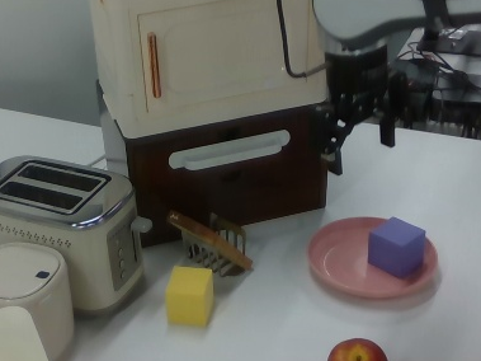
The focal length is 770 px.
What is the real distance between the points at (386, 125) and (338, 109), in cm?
10.4
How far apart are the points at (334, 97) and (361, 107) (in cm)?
3.6
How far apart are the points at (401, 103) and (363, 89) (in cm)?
10.2
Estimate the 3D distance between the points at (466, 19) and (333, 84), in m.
0.274
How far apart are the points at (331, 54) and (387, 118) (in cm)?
14.0
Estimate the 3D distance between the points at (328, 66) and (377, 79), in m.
0.062
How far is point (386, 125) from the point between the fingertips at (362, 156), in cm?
5.3
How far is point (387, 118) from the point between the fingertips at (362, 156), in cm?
6.0
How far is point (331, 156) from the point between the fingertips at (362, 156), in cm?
6.3
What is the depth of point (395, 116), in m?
1.019
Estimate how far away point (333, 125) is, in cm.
99.4
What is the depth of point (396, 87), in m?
1.000
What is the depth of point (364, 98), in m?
0.980
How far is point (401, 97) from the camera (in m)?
1.011
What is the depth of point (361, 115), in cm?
98.8
